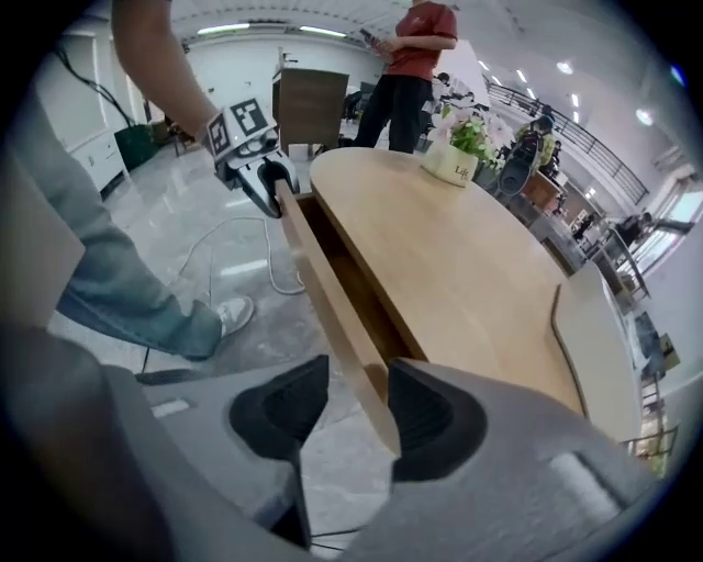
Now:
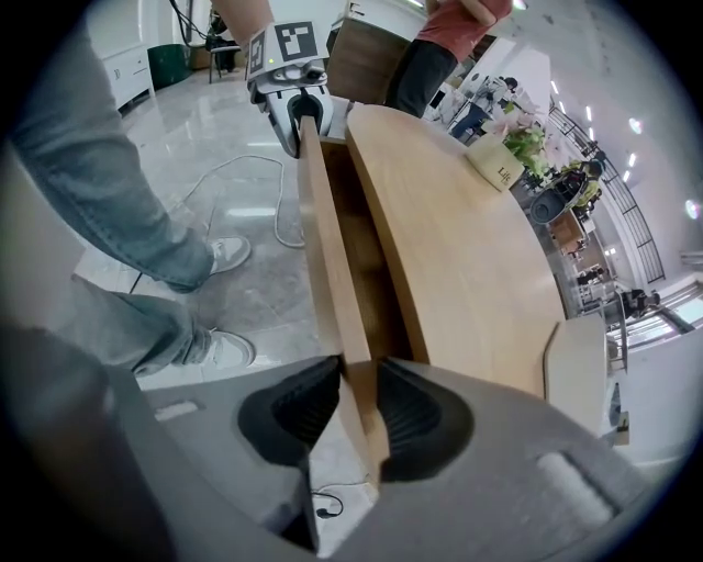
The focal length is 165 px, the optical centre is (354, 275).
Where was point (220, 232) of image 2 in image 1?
[221, 296]
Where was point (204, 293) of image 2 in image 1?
[220, 357]
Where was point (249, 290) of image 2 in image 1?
[261, 344]
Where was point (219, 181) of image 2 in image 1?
[209, 248]
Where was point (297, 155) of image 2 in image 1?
[279, 215]
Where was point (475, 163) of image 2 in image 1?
[432, 171]
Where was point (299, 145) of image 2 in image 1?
[279, 207]
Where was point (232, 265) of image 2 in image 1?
[240, 324]
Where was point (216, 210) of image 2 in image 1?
[213, 276]
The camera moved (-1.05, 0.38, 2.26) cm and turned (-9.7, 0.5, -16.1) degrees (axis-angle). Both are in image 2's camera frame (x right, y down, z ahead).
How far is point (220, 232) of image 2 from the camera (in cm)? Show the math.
In image 1: (221, 296)
Lens distortion: too large to triangulate
Depth by eye ≈ 50.7 cm
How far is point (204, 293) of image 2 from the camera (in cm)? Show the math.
In image 1: (220, 357)
Lens distortion: too large to triangulate
Depth by eye ≈ 42.4 cm
